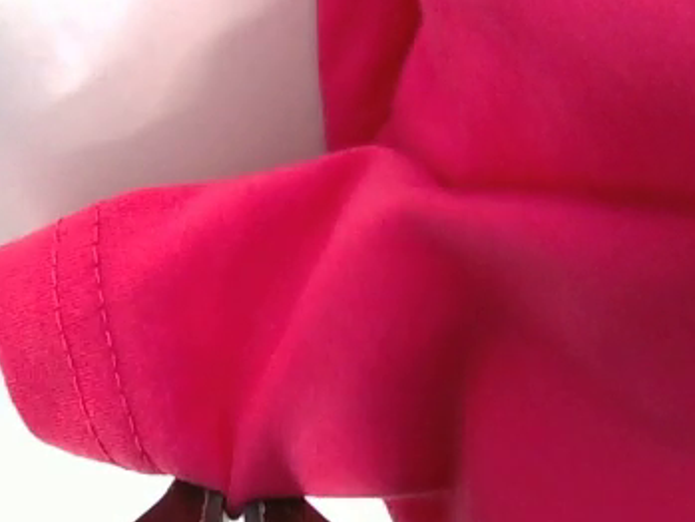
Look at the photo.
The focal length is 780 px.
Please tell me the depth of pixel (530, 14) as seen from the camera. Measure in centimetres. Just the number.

10.5

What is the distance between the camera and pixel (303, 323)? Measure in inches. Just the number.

4.4

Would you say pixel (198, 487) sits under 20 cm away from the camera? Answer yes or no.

yes

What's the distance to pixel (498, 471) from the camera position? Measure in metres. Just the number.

0.115

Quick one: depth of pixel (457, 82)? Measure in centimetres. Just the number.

11.9

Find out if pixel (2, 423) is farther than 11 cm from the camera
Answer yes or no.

yes

